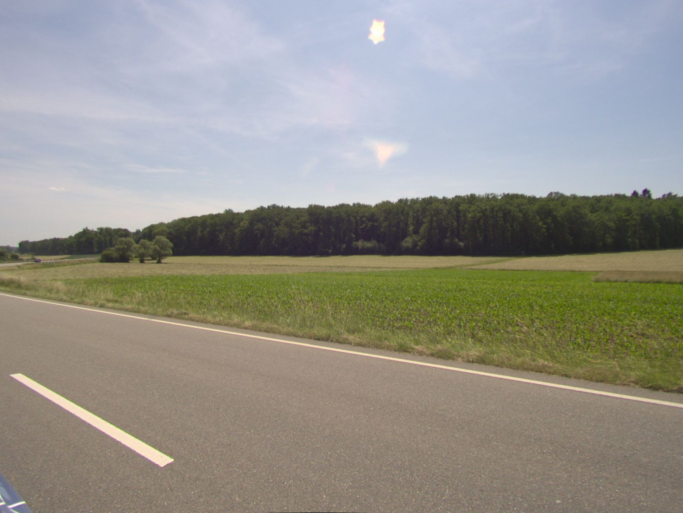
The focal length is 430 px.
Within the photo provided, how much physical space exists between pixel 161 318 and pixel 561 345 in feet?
39.3

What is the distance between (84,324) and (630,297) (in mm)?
28292

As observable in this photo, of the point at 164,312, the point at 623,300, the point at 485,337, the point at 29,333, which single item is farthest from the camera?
the point at 623,300

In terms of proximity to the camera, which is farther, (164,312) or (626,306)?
(626,306)

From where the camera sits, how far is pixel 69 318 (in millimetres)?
11565

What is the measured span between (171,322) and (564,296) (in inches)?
953

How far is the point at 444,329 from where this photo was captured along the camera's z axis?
52.1 ft

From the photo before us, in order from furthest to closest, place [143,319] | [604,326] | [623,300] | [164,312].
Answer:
[623,300]
[604,326]
[164,312]
[143,319]

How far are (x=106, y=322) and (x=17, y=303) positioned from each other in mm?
9149

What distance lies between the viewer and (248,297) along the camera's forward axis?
93.0 ft

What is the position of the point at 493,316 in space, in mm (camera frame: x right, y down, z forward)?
(6512, 2523, 18714)

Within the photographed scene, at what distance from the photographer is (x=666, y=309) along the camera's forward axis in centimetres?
2054

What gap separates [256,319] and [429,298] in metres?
14.8

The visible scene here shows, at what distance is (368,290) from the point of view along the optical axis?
32.5m

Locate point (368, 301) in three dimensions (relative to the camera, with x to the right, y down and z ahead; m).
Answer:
(1.59, 2.60, 25.49)

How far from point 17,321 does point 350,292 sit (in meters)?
23.5

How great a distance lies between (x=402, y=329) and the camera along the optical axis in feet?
54.6

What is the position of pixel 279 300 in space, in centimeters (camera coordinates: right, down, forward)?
(-395, 275, 2685)

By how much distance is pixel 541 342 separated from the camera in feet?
41.9

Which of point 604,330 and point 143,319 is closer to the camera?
point 143,319

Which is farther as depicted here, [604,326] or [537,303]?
[537,303]

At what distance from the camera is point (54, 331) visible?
9292 millimetres

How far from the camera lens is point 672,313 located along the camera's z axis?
717 inches
